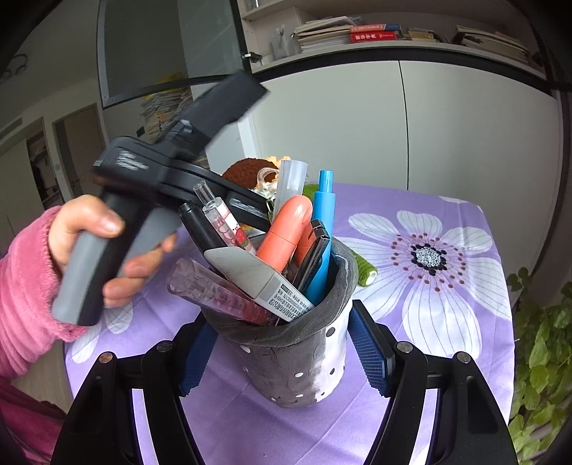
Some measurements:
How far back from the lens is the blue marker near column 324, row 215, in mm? Approximately 91 millimetres.
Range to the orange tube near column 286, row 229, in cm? It's about 8.1 centimetres away.
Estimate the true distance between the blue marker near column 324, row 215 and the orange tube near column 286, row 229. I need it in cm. I'd say 2.0 centimetres.
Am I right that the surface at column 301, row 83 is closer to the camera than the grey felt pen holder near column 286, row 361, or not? no
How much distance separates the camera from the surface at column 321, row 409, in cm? Estimated at 11.8 centimetres.
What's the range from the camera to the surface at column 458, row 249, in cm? Estimated at 21.5 centimetres.
